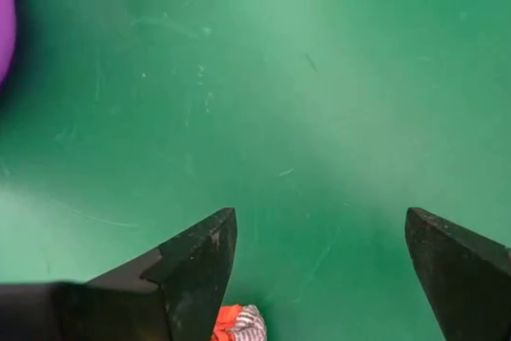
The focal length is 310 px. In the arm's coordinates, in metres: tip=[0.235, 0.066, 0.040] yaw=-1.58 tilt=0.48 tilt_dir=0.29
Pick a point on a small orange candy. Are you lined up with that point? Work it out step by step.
Small orange candy: at (235, 326)
Where the gripper would land: (328, 216)
Error right in the image ~ -0.041 m
Error up in the image ~ -0.046 m
Image right, in the arm's axes = (cos(yaw), sin(yaw)) = (cos(-1.58), sin(-1.58)) = (-0.009, -1.000)
Image up, in the arm's axes = (-sin(yaw), cos(yaw)) = (1.000, -0.009)
Move = error right * image right + error up * image up = -0.041 * (-0.009, -1.000) + (-0.046) * (1.000, -0.009) = (-0.046, 0.041) m
Goal = tip + move = (0.235, 0.066) + (-0.046, 0.041) = (0.189, 0.107) m
Length of the move = sqrt((-0.046)**2 + 0.041**2) = 0.062 m
Lined up (within 0.02 m)? 0.062 >= 0.02, so no
